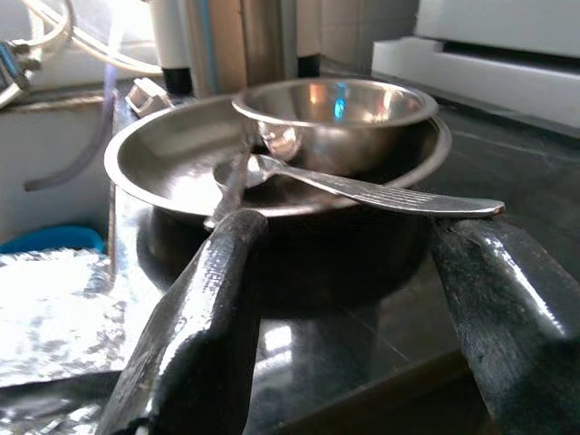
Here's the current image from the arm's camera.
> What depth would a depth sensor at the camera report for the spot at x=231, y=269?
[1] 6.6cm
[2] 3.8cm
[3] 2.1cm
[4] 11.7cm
[1]
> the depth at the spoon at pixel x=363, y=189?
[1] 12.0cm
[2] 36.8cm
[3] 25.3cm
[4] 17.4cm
[1]
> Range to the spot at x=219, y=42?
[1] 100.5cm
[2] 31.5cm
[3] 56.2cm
[2]
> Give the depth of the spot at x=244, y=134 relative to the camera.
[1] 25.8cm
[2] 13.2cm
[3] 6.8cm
[1]
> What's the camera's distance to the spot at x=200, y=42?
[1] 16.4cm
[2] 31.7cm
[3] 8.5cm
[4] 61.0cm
[2]
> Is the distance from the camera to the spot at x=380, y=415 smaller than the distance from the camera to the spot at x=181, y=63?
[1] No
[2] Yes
[2]
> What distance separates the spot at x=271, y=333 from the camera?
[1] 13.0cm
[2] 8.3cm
[1]
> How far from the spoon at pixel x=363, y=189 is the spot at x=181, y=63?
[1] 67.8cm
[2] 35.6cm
[2]
